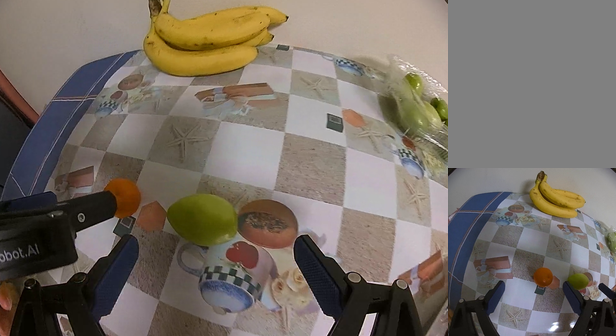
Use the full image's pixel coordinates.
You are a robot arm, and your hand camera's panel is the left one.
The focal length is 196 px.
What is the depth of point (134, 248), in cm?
10.2
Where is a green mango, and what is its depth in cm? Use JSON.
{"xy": [201, 219], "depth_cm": 13.4}
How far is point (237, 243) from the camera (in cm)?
15.6
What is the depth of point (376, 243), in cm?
12.7
